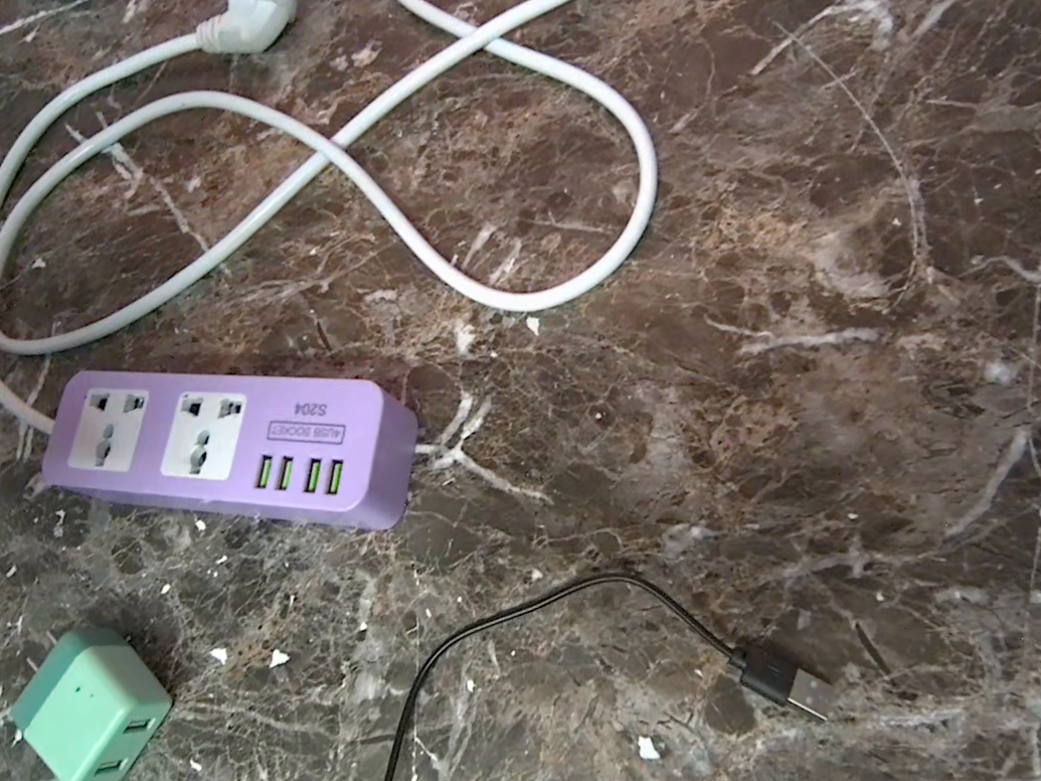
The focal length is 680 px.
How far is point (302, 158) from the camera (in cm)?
34.2
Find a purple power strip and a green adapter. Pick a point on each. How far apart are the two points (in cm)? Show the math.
Purple power strip: pixel (238, 445), depth: about 26.8 cm
Green adapter: pixel (92, 710), depth: about 26.1 cm
Gap in the image plane: about 10.9 cm
Depth gap = 26.8 - 26.1 = 0.7 cm
Total distance = sqrt(gap in the image plane^2 + depth gap^2) = sqrt(10.9^2 + 0.7^2) = 10.9 cm
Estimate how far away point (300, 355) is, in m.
0.310
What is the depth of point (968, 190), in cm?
25.3
